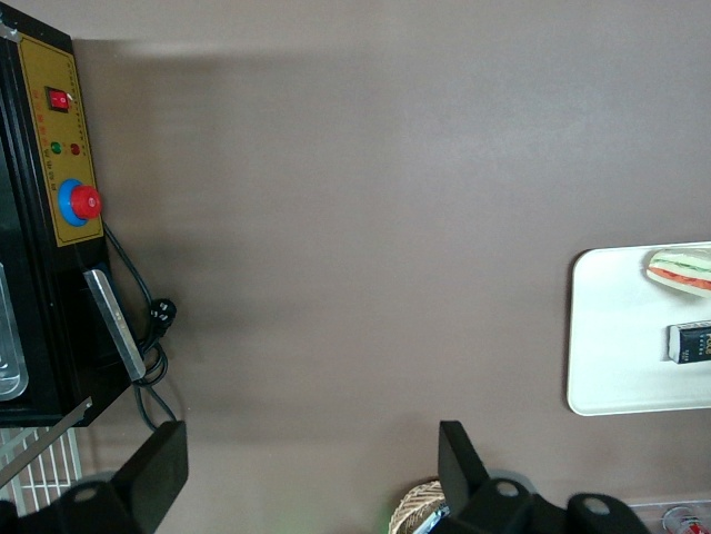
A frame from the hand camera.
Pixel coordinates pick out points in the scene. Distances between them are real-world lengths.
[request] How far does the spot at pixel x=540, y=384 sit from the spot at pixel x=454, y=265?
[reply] Around 23.1 cm.
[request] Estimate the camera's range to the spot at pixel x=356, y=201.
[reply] Around 58.5 cm.
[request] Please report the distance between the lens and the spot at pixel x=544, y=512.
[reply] Around 9.4 cm.
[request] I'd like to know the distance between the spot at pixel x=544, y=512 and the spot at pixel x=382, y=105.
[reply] Around 53.9 cm.
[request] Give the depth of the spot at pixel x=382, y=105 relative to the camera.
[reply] Around 56.0 cm.
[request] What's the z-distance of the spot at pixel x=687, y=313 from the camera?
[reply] Around 62.4 cm.
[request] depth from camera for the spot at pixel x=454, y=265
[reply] Around 60.5 cm.
